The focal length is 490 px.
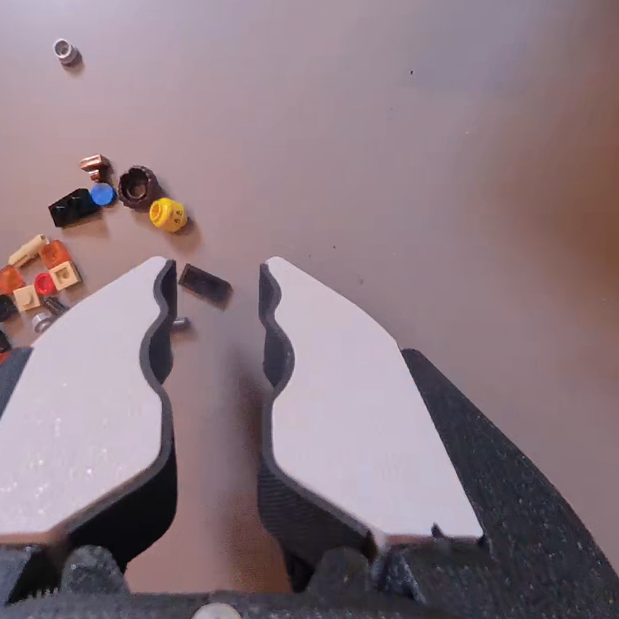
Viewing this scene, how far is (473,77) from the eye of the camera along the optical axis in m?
0.168

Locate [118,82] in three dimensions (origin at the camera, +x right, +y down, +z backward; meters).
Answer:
(-0.067, -0.079, -0.159)

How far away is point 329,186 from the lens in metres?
0.168

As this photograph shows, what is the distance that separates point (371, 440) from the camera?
0.080 metres

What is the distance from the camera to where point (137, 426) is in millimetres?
74

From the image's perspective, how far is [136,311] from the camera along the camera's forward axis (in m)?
0.098

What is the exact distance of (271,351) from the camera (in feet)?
0.340

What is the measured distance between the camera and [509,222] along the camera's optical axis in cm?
17.3

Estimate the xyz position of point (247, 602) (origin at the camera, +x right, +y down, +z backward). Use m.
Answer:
(-0.007, 0.031, -0.053)

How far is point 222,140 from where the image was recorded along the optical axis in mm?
164

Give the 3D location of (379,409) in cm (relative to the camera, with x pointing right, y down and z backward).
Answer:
(1.0, 1.7, -8.6)

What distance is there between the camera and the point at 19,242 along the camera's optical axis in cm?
16.1

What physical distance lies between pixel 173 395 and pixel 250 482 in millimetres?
41
